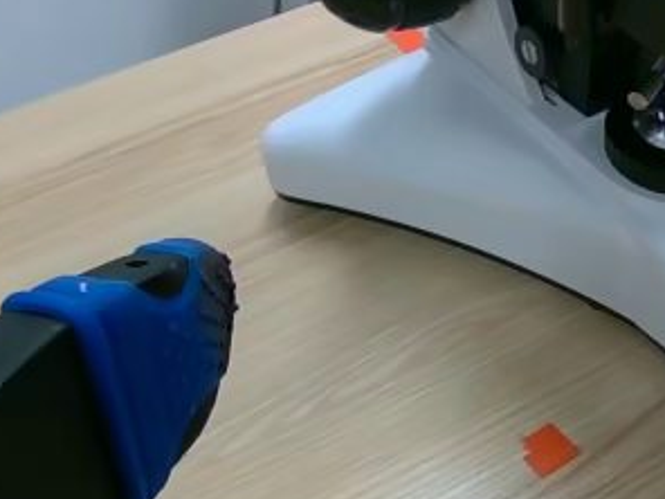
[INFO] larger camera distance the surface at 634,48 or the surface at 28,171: The surface at 28,171
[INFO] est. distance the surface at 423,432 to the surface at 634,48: 17.1 cm
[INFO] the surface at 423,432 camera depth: 35.5 cm
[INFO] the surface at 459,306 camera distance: 40.0 cm
